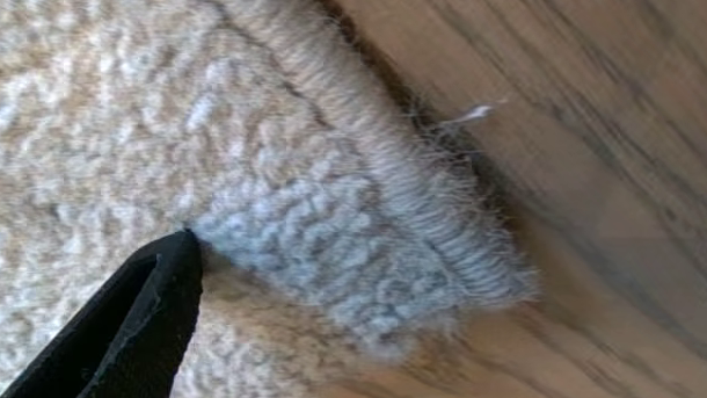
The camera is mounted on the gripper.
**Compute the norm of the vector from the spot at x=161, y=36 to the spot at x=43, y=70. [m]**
0.019 metres

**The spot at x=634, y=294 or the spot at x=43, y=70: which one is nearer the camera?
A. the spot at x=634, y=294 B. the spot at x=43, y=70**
B

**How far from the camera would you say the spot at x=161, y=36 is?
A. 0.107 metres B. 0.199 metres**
A

